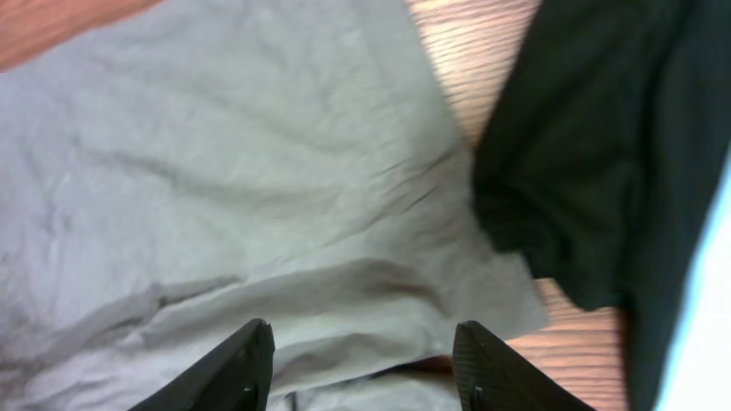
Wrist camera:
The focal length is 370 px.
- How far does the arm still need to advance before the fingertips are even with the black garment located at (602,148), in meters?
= 0.121
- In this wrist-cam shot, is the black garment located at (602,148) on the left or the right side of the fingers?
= right
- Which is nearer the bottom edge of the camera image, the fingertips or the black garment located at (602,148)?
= the fingertips
